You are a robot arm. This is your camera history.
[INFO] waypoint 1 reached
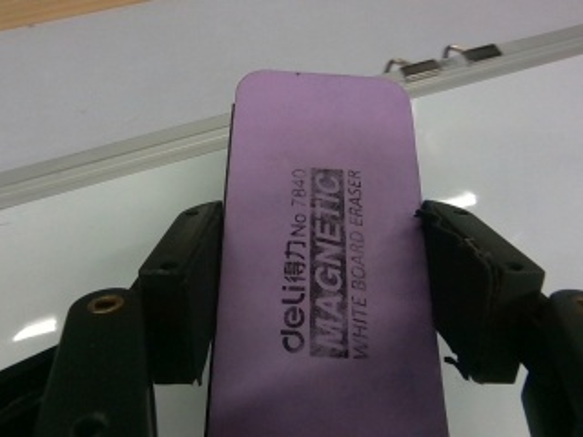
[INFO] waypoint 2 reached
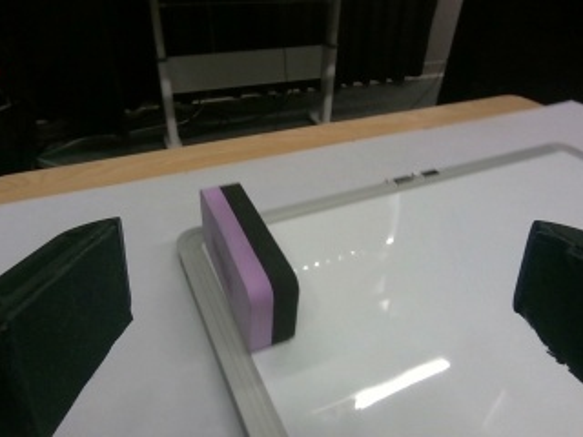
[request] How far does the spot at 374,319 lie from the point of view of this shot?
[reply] 24.7 cm
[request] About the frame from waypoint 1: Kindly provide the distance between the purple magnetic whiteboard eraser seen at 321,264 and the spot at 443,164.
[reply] 10.6 cm
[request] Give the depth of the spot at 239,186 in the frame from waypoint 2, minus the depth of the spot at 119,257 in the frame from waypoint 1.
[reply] 12.3 cm
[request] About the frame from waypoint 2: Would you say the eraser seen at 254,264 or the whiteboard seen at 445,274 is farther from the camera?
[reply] the whiteboard
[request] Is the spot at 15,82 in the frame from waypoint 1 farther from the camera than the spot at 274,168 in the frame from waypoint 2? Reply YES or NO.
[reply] NO
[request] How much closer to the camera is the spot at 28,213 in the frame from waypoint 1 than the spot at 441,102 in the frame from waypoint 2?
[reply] 141.5 cm
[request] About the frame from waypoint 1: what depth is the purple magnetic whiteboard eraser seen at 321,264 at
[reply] 8.4 cm
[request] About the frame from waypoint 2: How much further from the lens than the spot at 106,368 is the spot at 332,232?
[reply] 9.4 cm
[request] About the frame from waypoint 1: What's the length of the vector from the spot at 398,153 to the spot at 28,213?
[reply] 14.3 cm
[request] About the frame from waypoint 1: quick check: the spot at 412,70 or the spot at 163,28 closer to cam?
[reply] the spot at 412,70
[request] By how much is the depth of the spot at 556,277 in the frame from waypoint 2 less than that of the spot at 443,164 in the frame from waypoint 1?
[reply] 8.9 cm
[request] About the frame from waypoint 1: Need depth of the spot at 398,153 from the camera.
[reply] 9.6 cm
